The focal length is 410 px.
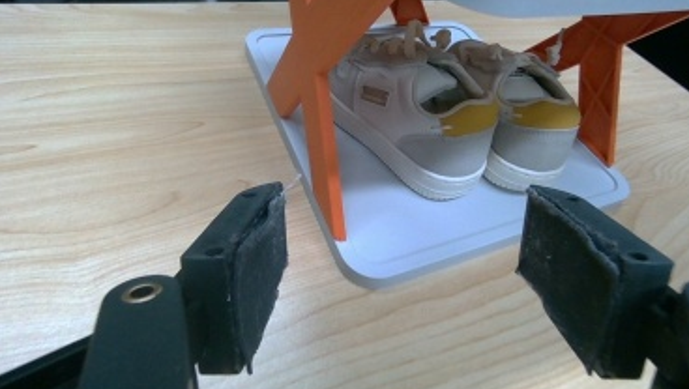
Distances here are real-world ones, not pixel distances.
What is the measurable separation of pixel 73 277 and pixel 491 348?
0.22m

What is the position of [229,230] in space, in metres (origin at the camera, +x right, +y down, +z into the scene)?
(-0.021, 0.007, 0.077)

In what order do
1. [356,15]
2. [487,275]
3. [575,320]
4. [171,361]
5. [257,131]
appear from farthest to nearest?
[257,131], [487,275], [356,15], [575,320], [171,361]

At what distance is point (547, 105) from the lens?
0.797ft

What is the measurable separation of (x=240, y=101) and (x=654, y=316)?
294 mm

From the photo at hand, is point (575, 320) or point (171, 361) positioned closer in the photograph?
point (171, 361)

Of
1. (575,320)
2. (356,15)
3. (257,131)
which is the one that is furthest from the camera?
(257,131)

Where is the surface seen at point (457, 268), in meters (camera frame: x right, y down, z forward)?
(0.069, 0.045, 0.245)

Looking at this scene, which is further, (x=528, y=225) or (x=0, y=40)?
(x=0, y=40)

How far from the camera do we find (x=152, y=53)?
0.33 metres

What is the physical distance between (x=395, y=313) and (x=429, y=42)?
183 millimetres

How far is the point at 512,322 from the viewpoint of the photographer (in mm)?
227

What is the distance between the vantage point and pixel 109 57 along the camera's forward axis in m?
0.32

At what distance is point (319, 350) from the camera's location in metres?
0.20

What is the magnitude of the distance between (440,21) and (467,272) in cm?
32.1

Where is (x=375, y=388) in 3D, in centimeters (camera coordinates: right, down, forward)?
(1.5, 9.3, 19.5)

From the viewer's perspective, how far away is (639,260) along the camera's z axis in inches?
2.54

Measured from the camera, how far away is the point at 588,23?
301 mm

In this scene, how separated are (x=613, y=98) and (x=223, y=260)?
0.33 meters

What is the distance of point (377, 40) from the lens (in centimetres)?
27.3

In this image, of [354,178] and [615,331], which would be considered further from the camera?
[354,178]

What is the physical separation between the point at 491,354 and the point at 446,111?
0.449 ft

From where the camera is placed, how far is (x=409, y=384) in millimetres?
198
